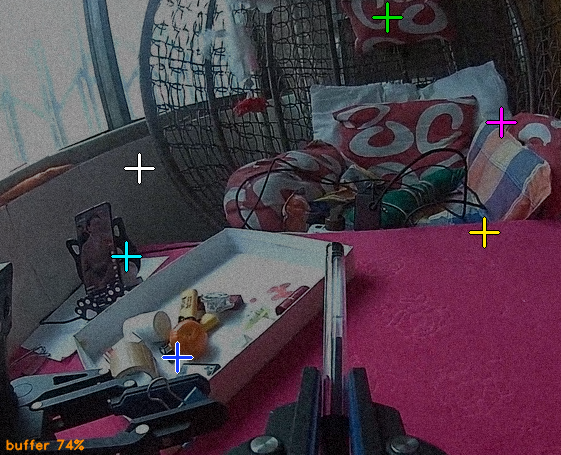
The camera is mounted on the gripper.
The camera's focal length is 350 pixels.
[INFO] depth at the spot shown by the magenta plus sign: 72.7 centimeters
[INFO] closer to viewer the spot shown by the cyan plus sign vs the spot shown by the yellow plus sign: the spot shown by the yellow plus sign
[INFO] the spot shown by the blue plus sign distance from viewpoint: 35.7 centimeters
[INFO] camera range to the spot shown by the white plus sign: 83.7 centimeters
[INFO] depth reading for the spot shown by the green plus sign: 83.4 centimeters
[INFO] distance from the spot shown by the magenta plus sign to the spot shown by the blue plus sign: 86.7 centimeters
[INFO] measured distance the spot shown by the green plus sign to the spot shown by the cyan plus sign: 89.0 centimeters
